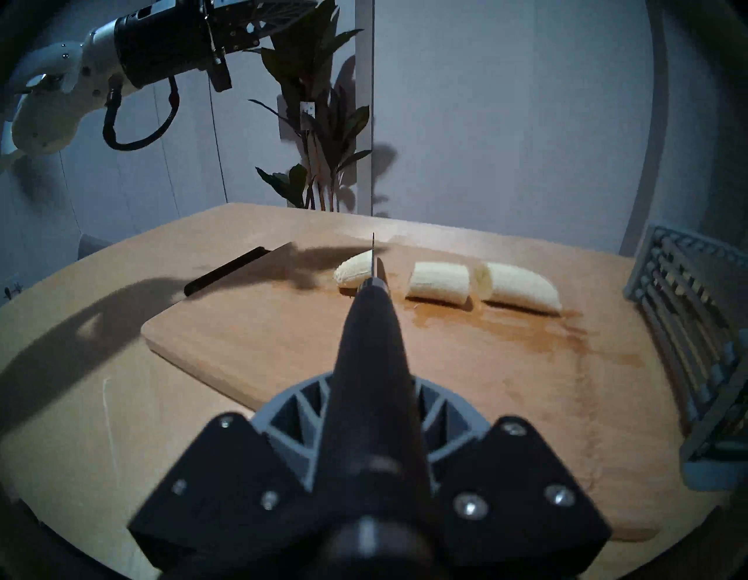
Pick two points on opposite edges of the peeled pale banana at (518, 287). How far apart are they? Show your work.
Physical size: about 3.1 cm
Opposite edges: (515, 305), (522, 268)
Size in pixels = sqrt((522 - 515)^2 + (305 - 268)^2) = 38 px
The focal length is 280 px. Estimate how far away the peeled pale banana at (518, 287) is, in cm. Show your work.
Depth = focal length * physical size / size in pixels = 280 * 3.1 / 38 = 22.8 cm
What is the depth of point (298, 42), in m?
1.043
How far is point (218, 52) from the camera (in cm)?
19.5
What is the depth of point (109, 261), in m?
0.383
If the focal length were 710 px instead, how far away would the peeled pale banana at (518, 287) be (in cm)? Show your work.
Depth = focal length * physical size / size in pixels = 710 * 3.1 / 38 = 57.9 cm
